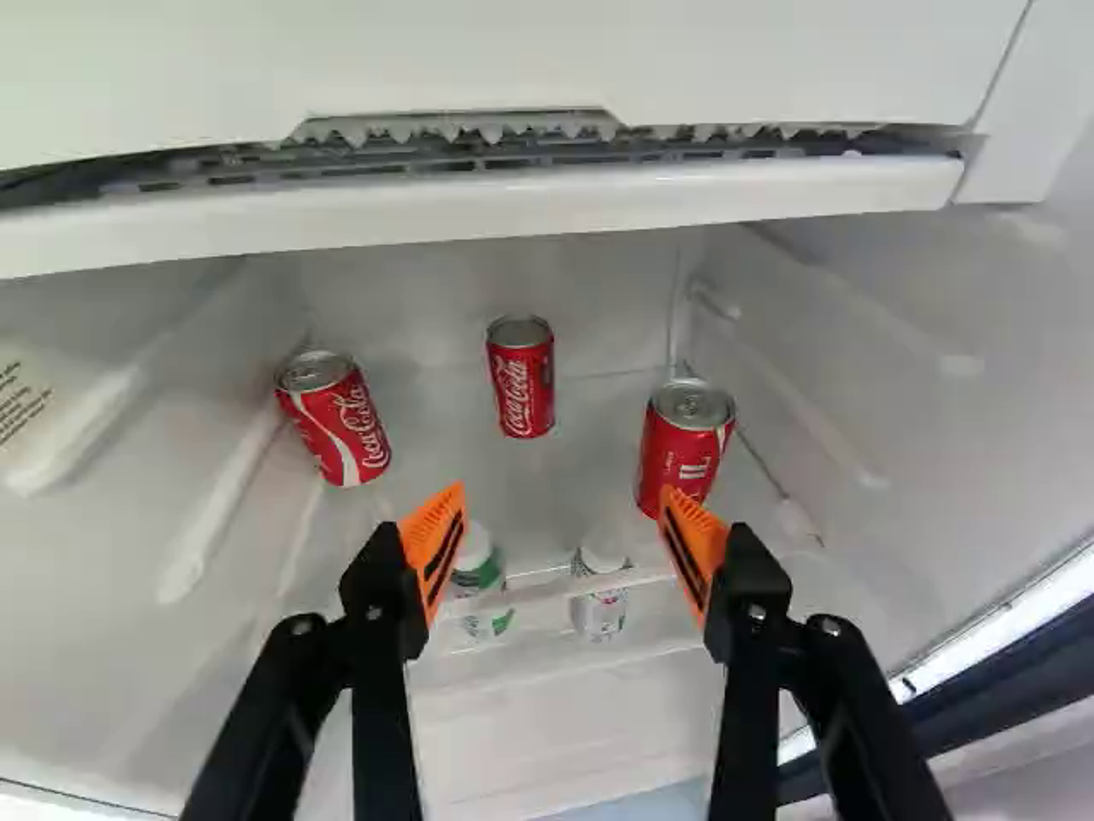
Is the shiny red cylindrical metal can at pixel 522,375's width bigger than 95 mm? No.
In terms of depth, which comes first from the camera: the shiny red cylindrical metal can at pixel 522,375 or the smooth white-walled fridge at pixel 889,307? The smooth white-walled fridge.
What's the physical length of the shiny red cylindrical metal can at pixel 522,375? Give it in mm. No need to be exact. About 110 mm.
